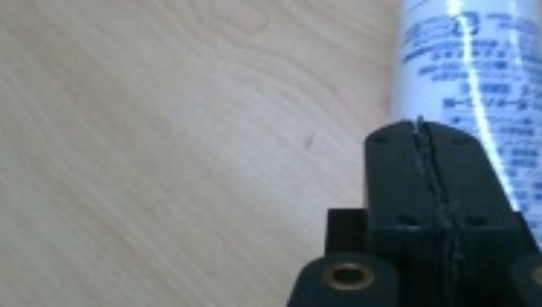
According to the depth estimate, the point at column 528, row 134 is 0.14 meters from the camera.
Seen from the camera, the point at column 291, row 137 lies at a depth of 0.19 meters.
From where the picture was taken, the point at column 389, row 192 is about 0.08 meters away.
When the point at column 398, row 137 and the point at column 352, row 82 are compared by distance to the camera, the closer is the point at column 398, row 137.
